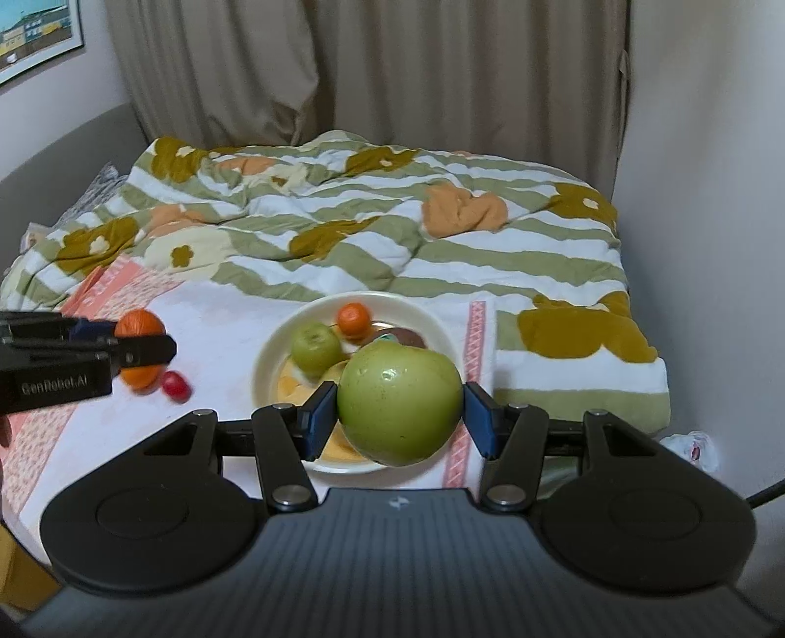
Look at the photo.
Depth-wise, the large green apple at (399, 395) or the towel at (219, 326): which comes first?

The large green apple

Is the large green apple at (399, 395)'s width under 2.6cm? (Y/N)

N

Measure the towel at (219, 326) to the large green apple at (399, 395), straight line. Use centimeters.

36.7cm

